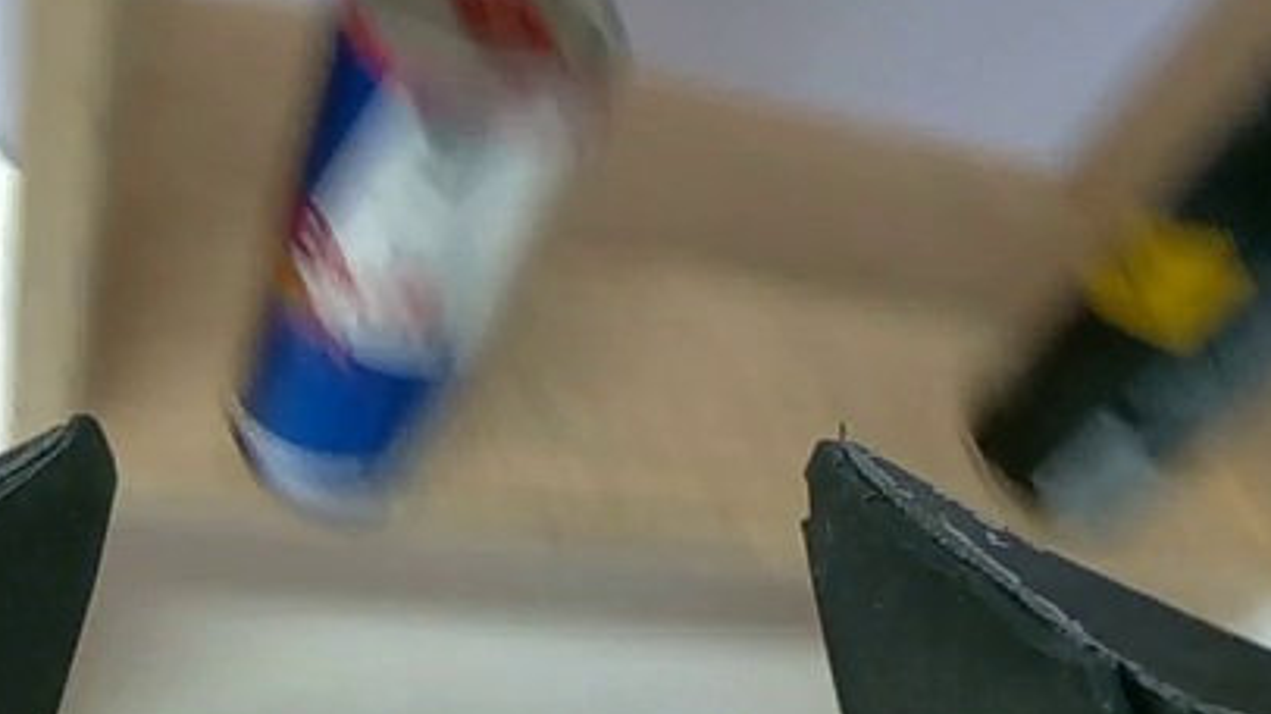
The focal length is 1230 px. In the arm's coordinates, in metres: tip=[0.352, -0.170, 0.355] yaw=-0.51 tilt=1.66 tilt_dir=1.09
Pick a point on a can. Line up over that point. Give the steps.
Can: at (477, 42)
Spot straight below the gripper: below the picture
Error right in the picture ≈ -0.001 m
Error up in the picture ≈ 0.089 m
Picture right, in the arm's axes = (cos(yaw), sin(yaw)) = (cos(-0.51), sin(-0.51)) = (0.873, -0.488)
Picture up, in the arm's axes = (-sin(yaw), cos(yaw)) = (0.488, 0.873)
Move = error right · picture right + error up · picture up = -0.001 · (0.873, -0.488) + 0.089 · (0.488, 0.873) = (0.043, 0.078) m
Target = tip + move = (0.352, -0.170) + (0.043, 0.078) = (0.395, -0.092) m
Distance to move = √(0.043² + 0.078²) = 0.089 m
Lined up to begin with (within 0.02 m)? 0.089 ≥ 0.02, so no
